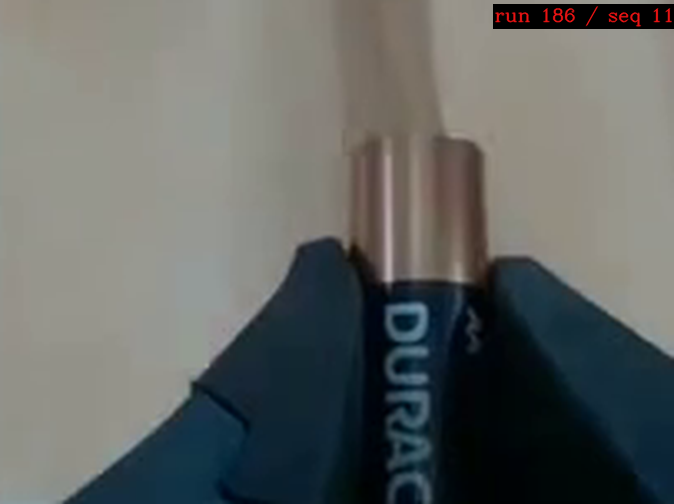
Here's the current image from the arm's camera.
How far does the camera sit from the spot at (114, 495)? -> 6.3 cm
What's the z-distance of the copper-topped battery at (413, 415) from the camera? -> 9.0 cm
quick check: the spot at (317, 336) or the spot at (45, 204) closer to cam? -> The spot at (317, 336)
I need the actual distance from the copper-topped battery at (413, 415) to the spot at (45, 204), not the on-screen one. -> 10.1 cm
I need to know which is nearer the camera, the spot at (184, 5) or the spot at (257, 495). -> The spot at (257, 495)
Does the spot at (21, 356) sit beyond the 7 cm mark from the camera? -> Yes
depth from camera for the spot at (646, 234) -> 19.3 cm
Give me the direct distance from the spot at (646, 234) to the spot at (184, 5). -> 9.1 cm
